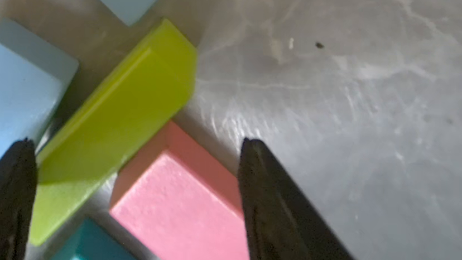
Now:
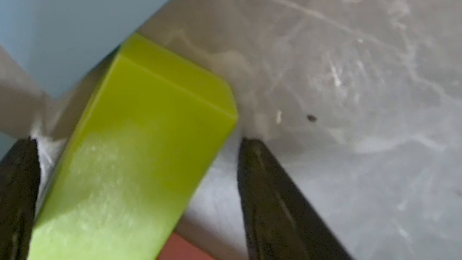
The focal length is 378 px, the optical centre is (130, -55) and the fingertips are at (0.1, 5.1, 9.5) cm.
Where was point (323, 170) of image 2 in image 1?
[329, 94]
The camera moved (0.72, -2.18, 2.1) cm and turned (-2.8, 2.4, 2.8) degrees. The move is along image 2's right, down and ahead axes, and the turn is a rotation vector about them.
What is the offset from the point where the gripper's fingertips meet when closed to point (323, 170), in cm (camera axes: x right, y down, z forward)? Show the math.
Same point in image 1: (329, 94)
Lens distortion: small
Without the rotation = (329, 94) rotated by (2.8, -2.4, -2.8) degrees = (312, 61)
Parallax in y = 61 - 170 = -109 px
Pixels from centre = 61 - (-55) = 116 px
Depth = (focal length * move down - pixels from centre * move ahead) / parallax = (378 * (-2.18) - 116 * 2.1) / (-109) = (-824.04 - 243.6) / (-109) = -1067.64 / (-109) = 9.8 cm
Right of the camera: about 5.0 cm
Down from the camera: about 5.5 cm
Offset = (right, down, depth) - fingertips = (5.0, 5.5, 9.8) - (0.1, 5.1, 9.5) = (4.9, 0.4, 0.3) cm
If I closed now, would that point be between the fingertips? maybe
